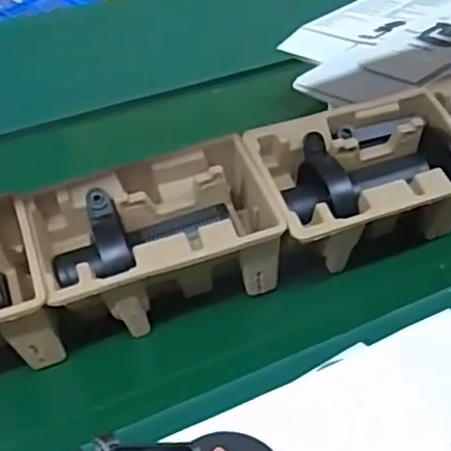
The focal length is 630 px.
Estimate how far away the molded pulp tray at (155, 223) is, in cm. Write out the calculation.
Endpoints: (43, 278), (280, 208)
Physical span: about 24.7 cm
Apparent span = sqrt((280 - 43)^2 + (278 - 208)^2) = 247 px
Distance from the camera = focal length * physical span / apparent span = 630 * 24.7 / 247 = 63.0 cm
